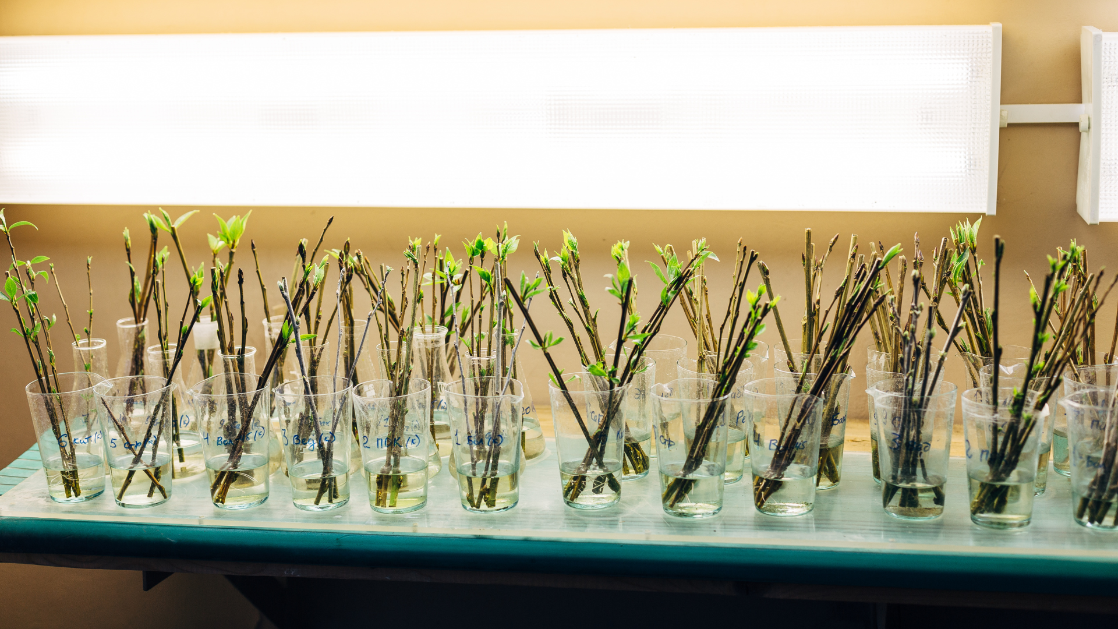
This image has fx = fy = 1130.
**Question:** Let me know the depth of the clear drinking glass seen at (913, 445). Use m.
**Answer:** 0.954 m.

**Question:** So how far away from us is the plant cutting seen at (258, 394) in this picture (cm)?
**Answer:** 100.6 cm.

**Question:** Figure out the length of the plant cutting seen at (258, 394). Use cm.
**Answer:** 27.1 cm.

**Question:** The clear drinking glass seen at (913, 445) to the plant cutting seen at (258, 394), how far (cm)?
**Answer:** 57.1 cm.

